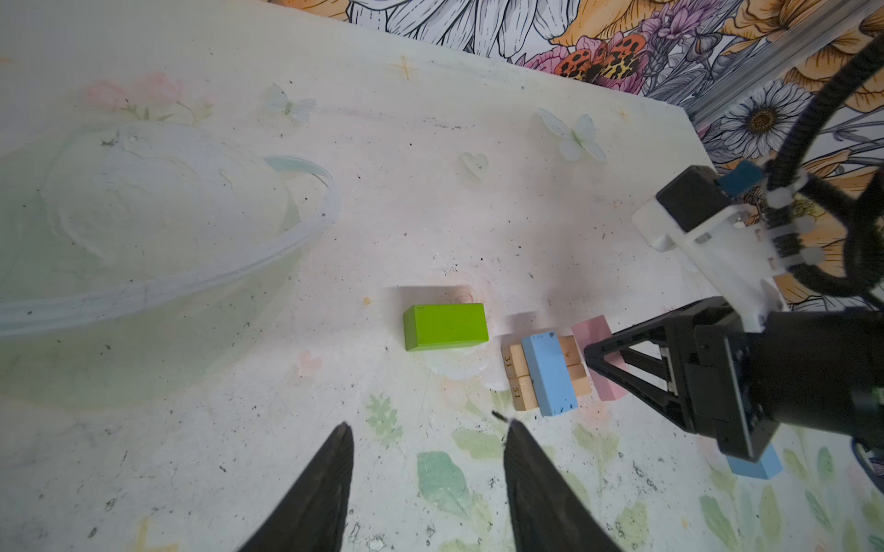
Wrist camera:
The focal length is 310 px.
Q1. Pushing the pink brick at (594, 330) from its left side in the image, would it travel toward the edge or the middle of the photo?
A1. the edge

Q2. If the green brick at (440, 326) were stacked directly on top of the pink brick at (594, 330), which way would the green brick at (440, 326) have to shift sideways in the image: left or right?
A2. right

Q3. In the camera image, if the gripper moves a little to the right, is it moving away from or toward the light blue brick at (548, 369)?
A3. toward

